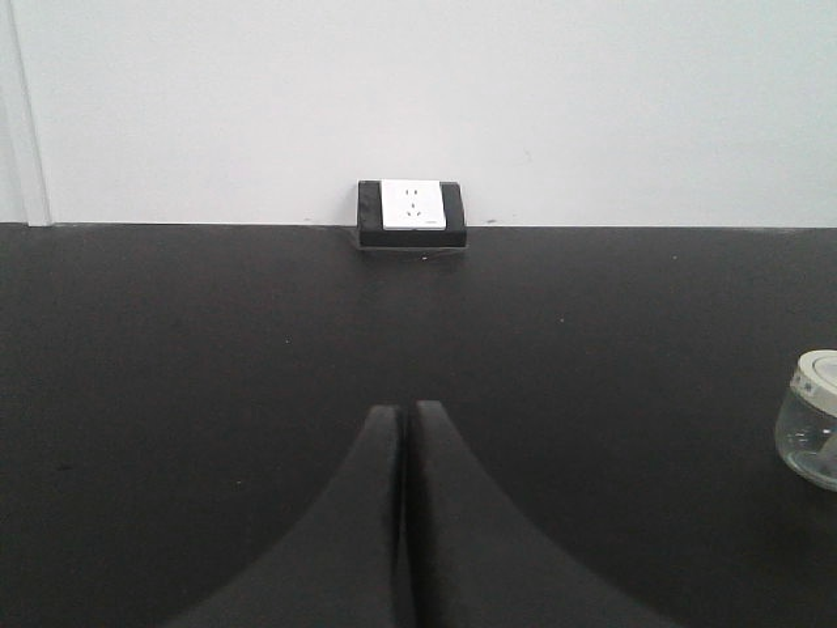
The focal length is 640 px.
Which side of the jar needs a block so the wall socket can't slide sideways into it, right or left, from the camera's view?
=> Left.
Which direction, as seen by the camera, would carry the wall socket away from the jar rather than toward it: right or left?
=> Left.
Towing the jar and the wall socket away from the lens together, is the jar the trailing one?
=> Yes.
